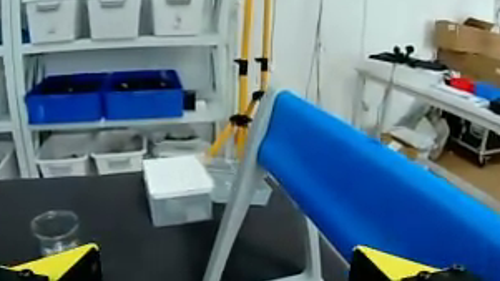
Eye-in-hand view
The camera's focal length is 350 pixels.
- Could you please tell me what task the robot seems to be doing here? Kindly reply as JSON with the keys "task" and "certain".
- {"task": "possibly handling items on a dark tabletop, though no object is clearly being gripped", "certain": false}
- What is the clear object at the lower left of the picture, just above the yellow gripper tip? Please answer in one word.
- Cup
- Planning a pinch grasp on the white box @ (178, 188): how wide is it? Tell me briefly.
- It measures about 107 millimeters.
- Need the closer of the blue stand @ (404, 197) and the white box @ (178, 188) to the camera. Tell me briefly.
- The blue stand is in front.
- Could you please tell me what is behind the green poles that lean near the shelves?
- The poles near the shelves are actually yellow, and a white wall is behind them.
